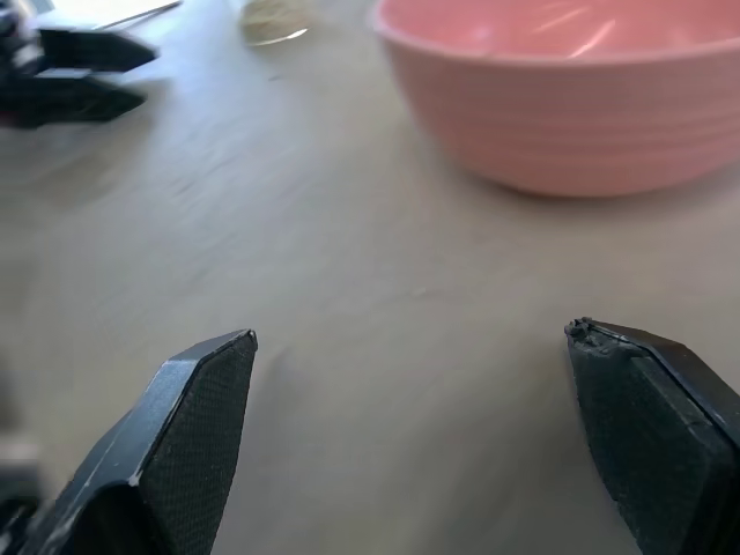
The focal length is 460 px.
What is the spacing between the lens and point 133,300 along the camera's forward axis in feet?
0.504

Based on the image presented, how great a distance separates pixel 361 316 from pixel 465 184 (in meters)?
0.062

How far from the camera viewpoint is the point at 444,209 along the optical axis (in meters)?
0.149

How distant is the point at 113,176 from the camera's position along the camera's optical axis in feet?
0.735

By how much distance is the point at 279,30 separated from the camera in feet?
1.086

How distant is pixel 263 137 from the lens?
22.1 centimetres

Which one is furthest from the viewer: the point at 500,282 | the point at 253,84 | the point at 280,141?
the point at 253,84

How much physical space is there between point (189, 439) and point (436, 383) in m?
0.056

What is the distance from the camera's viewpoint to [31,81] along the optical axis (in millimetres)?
259

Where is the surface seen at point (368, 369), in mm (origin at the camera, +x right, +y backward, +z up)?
(1, -114, -23)

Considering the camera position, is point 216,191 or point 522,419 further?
point 216,191

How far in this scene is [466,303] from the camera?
4.73 inches

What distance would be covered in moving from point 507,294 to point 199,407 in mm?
80

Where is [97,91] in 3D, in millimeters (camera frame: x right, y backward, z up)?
(-158, -267, 110)

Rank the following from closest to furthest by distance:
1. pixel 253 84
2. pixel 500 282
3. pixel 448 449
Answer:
pixel 448 449, pixel 500 282, pixel 253 84

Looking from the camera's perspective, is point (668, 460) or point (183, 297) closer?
point (668, 460)

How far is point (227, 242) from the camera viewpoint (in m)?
0.166

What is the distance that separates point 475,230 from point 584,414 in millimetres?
64

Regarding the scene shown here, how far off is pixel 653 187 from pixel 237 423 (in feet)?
0.404

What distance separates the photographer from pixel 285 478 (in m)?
0.096

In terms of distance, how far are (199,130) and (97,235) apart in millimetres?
84

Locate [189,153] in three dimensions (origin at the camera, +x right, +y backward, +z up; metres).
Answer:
(-0.087, -0.225, 0.062)

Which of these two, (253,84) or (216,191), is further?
(253,84)
